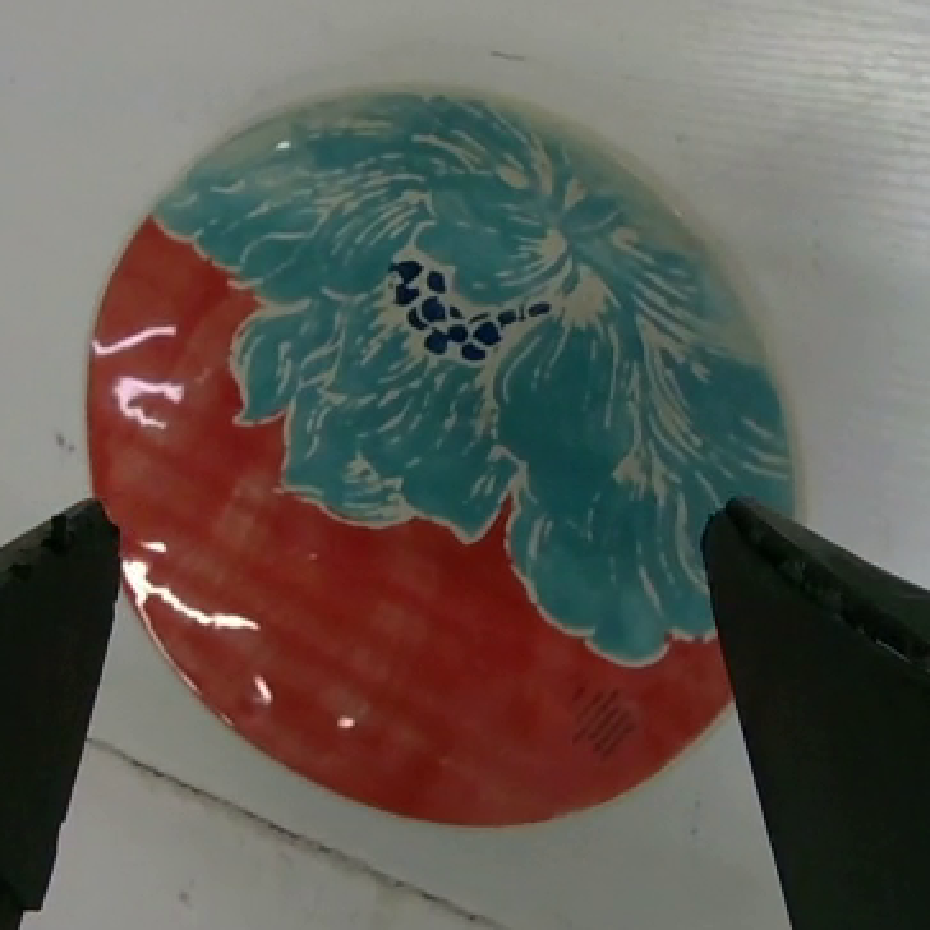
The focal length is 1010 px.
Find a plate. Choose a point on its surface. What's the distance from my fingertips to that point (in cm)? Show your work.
Where the fingertips would meet: pixel (407, 522), depth ≈ 14.9 cm
Plate: pixel (435, 394), depth ≈ 28.6 cm
Forward = object depth - fingertip depth = 28.6 - 14.9 = 13.7 cm
Right of the fingertips ≈ 0.6 cm
Down from the fingertips ≈ -1.5 cm
Straight-line distance = √(forward² + right² + down²) = √(13.7² + 0.6² + (-1.5)²) = 13.8 cm
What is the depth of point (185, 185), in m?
0.286
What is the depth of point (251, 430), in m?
0.309
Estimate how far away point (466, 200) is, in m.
0.264
